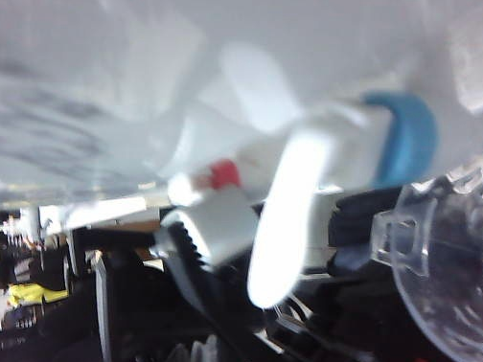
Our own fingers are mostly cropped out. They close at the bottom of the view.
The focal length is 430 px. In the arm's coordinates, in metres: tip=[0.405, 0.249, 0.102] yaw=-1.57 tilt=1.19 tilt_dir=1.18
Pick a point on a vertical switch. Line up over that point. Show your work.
Vertical switch: pixel (285, 220)
Where the gripper would land: (308, 323)
Offset right in the picture ≈ -0.009 m
Offset up in the picture ≈ 0.024 m
Picture right, in the arm's axes = (cos(yaw), sin(yaw)) = (cos(-1.57), sin(-1.57)) = (0.001, -1.000)
Picture up, in the arm's axes = (-sin(yaw), cos(yaw)) = (1.000, 0.001)
Move = offset right * picture right + offset up * picture up = -0.009 * (0.001, -1.000) + 0.024 * (1.000, 0.001) = (0.024, 0.009) m
Goal = tip + move = (0.405, 0.249) + (0.024, 0.009) = (0.429, 0.258) m
Distance to move = sqrt(0.024^2 + 0.009^2) = 0.026 m
Already lined up (within 0.02 m)? 0.026 >= 0.02, so no
